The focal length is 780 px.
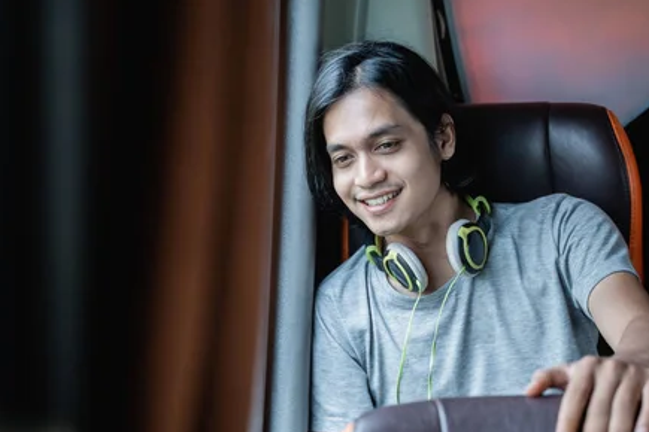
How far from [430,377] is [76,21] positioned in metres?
0.90

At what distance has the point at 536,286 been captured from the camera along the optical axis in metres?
1.37

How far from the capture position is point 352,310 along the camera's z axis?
1.42 meters

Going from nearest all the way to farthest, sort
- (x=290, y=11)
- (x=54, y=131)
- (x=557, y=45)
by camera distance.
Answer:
(x=54, y=131)
(x=290, y=11)
(x=557, y=45)

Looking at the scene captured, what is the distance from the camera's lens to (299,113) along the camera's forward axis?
4.71 feet

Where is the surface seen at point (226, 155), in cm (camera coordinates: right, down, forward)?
(-14, -8, 106)

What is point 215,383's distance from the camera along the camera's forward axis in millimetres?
1041

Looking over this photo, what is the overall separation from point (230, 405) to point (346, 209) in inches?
20.8

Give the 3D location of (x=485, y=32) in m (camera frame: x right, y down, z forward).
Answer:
(0.41, -0.47, 2.04)

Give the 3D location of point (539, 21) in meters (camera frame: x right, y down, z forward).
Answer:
(0.54, -0.49, 2.01)

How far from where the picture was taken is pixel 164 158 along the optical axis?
84 centimetres

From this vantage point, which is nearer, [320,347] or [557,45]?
[320,347]

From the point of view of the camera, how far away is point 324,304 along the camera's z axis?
4.74 ft

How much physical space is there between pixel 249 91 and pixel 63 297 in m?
0.52

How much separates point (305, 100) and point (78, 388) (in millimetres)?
845

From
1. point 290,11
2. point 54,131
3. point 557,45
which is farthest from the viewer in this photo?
point 557,45

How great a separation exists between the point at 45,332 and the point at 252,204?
0.52 meters

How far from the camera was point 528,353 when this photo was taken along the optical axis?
1335 mm

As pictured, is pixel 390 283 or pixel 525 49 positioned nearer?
pixel 390 283

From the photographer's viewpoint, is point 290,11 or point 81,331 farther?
point 290,11

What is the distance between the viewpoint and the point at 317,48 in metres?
1.41

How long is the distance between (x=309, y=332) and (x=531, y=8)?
1118mm

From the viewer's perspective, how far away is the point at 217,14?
3.04ft
